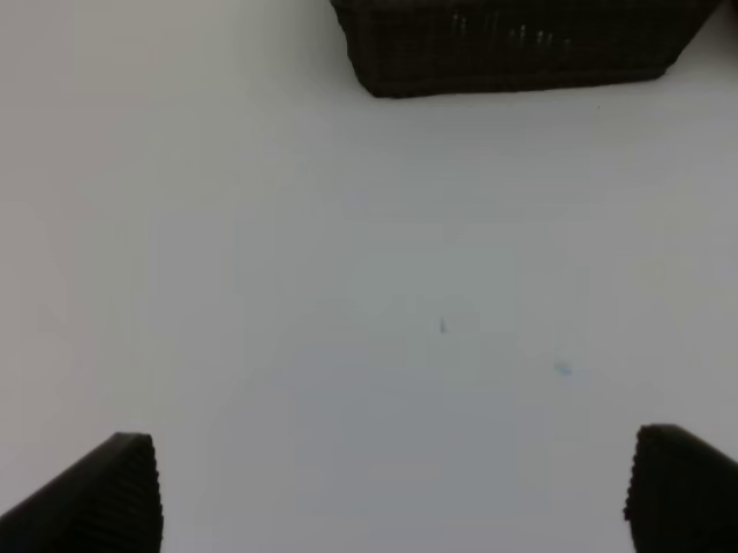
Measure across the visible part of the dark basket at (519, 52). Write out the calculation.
Physical span ≈ 24.0 cm
Opposite edges: (347, 49), (684, 49)
Span in the image = 684 − 347 = 337 px
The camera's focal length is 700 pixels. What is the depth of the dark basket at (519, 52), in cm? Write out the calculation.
Depth = focal length × physical span / span in the image = 700 × 24.0 / 337 = 49.9 cm
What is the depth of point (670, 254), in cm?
45.0
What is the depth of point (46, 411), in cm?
38.1
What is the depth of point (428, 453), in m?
0.375
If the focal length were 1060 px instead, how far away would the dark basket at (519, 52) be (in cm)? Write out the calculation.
Depth = focal length × physical span / span in the image = 1060 × 24.0 / 337 = 75.5 cm
